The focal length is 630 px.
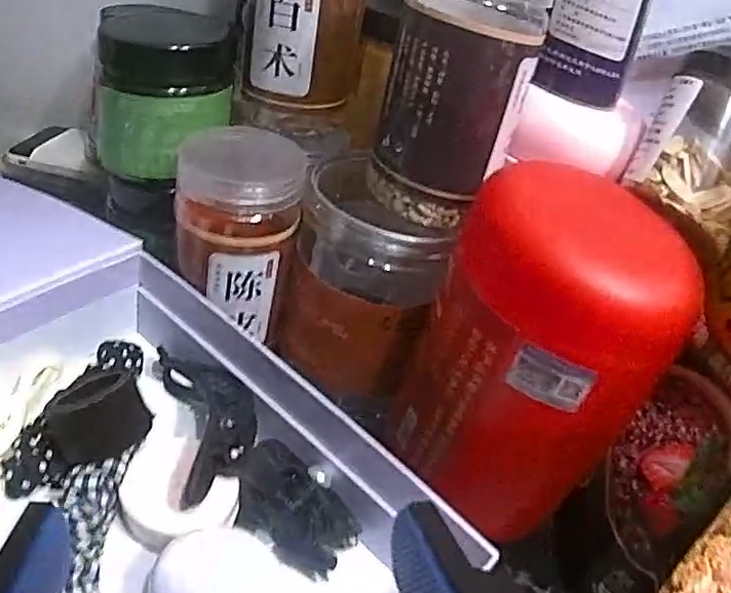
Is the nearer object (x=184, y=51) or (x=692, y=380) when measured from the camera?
(x=692, y=380)

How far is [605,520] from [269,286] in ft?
0.63

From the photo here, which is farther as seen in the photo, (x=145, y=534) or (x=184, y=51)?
(x=184, y=51)

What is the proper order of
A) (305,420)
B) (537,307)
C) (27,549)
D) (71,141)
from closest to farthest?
1. (27,549)
2. (537,307)
3. (305,420)
4. (71,141)

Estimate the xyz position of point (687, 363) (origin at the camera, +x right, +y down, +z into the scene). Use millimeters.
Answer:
(141, 25, 247)

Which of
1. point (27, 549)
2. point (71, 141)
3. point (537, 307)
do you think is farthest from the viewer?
point (71, 141)

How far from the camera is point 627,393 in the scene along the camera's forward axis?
0.716ft

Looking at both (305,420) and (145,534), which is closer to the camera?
(145,534)

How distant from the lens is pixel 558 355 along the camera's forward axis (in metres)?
0.21

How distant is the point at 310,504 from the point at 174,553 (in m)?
0.06

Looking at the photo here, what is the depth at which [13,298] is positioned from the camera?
0.838 feet

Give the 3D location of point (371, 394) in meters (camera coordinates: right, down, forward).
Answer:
(0.003, 0.049, 0.319)

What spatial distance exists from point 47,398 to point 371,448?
0.16m

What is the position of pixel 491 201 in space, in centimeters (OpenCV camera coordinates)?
(4.7, -3.5, 23.0)

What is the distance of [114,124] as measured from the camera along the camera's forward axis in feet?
0.95

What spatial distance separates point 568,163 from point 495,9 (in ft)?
0.28

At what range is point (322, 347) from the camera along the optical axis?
308mm

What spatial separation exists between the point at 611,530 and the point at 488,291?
0.422ft

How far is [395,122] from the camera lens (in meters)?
0.26

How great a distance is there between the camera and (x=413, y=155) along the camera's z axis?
25.9 centimetres

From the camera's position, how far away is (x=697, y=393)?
242mm

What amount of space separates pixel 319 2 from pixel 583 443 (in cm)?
22.2

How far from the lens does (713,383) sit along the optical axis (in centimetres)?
23.4
